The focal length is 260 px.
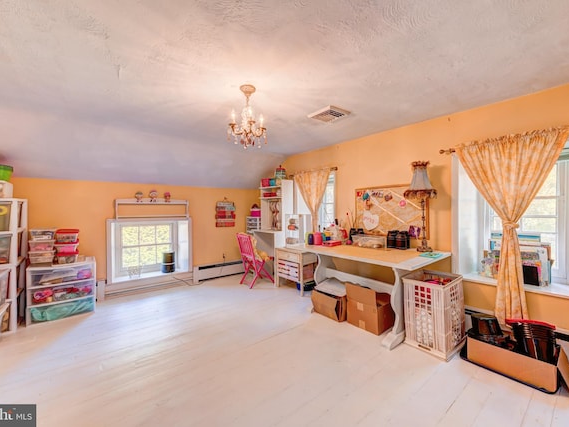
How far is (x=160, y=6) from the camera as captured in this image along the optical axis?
3.92ft

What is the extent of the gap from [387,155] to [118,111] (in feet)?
9.44

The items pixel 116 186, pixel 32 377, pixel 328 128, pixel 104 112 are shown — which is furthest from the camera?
pixel 116 186

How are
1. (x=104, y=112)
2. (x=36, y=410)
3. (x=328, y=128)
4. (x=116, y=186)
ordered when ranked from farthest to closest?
(x=116, y=186) > (x=328, y=128) > (x=104, y=112) > (x=36, y=410)

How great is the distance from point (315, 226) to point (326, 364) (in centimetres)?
223

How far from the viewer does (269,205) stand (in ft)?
15.2

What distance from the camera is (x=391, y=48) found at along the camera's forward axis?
153 centimetres

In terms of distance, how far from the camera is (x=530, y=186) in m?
2.07

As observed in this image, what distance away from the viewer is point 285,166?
4.61 metres

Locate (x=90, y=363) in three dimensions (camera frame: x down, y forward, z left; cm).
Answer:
(121, 208, 156)

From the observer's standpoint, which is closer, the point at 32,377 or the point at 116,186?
the point at 32,377

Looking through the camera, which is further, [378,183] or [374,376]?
[378,183]

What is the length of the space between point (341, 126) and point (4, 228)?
366 cm

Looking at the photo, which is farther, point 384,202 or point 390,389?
point 384,202

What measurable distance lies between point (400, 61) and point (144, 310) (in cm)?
361

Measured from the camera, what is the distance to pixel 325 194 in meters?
4.02

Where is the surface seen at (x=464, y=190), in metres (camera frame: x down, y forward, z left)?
(-0.23, 2.57, -1.81)

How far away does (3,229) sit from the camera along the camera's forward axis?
2594mm

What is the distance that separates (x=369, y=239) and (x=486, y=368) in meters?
1.50

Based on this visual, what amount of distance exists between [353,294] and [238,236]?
7.03 ft

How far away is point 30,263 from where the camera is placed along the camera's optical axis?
2.90 meters

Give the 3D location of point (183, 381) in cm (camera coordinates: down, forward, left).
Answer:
(121, 186, 73)

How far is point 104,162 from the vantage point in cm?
332
